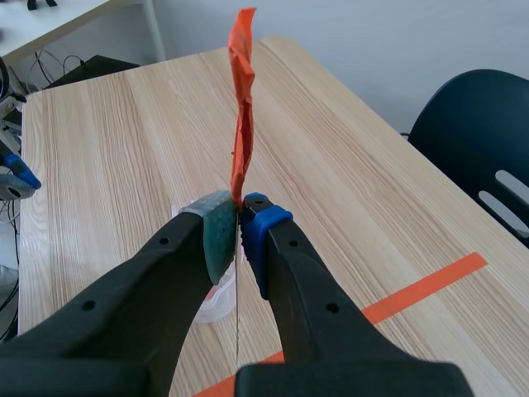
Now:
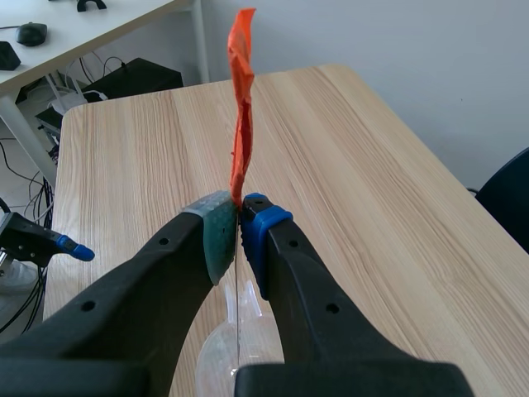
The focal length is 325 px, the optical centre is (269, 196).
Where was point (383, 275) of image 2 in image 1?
[317, 200]
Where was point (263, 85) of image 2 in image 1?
[209, 60]
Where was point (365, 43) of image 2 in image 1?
[306, 17]
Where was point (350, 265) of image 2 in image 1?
[289, 195]
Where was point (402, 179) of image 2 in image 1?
[335, 124]
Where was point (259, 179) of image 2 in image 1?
[207, 137]
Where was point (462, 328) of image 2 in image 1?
[382, 232]
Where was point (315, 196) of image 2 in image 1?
[257, 145]
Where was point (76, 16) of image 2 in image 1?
[27, 15]
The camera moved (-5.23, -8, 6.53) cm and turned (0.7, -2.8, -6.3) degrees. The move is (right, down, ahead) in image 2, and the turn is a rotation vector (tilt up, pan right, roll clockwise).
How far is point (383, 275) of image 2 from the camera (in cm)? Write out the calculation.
Same point in image 1: (317, 200)
Lens distortion: small
Corrected for the turn = (317, 200) rotated by (-0.7, 2.8, 6.3) degrees = (332, 210)
Shift in y = 210 - 275 = -65 px
Pixels from centre = 210 - 196 = 14 px
Depth = (focal length * move down - pixels from centre * move ahead) / shift = (325 * (-8) - 14 * 6.53) / (-65) = (-2600 - 91.42) / (-65) = -2691.42 / (-65) = 41.4 cm
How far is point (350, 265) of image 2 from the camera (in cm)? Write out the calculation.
Same point in image 1: (289, 195)
Lens distortion: small
Corrected for the turn = (289, 195) rotated by (-0.7, 2.8, 6.3) degrees = (305, 202)
Shift in y = 202 - 265 = -63 px
Pixels from centre = 202 - 196 = 6 px
Depth = (focal length * move down - pixels from centre * move ahead) / shift = (325 * (-8) - 6 * 6.53) / (-63) = (-2600 - 39.18) / (-63) = -2639.18 / (-63) = 41.9 cm
